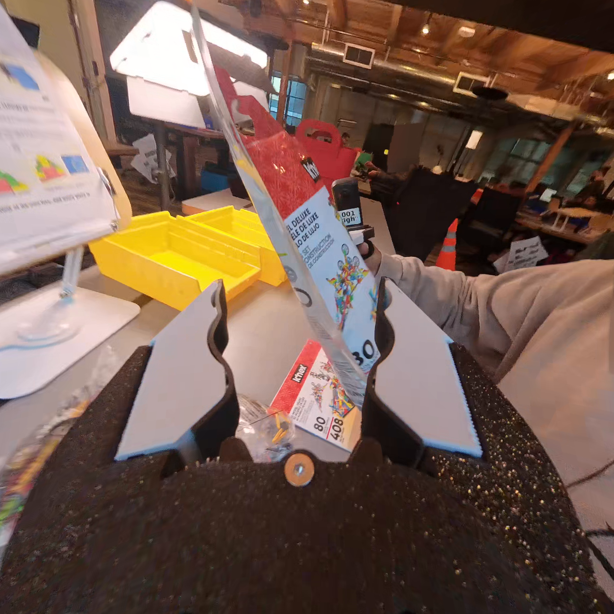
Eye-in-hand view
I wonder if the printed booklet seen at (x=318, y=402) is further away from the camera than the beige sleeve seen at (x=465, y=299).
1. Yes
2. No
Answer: 2.
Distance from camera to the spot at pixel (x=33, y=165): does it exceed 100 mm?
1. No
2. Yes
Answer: 2.
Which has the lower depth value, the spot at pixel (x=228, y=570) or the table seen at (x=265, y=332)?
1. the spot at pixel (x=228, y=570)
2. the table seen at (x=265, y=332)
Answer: 1.
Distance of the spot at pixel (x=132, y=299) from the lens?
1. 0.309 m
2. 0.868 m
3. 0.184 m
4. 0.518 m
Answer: 4.
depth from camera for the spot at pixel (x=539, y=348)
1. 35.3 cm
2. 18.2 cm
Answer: 1.
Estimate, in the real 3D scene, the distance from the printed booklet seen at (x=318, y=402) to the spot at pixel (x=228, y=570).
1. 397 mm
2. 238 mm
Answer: 1.
